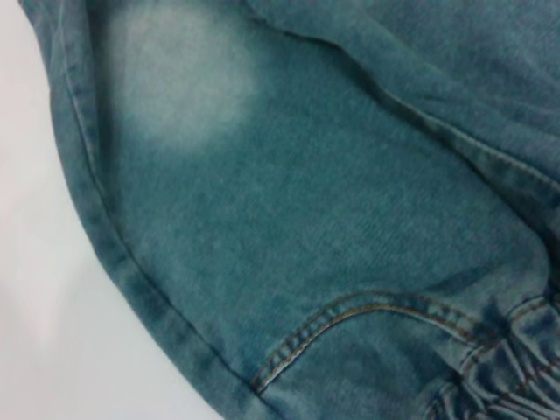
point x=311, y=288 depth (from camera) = 10.5 inches
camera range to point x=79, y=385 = 11.9 inches
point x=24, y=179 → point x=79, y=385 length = 6.4 inches
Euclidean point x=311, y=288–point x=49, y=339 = 6.7 inches
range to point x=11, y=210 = 14.8 inches
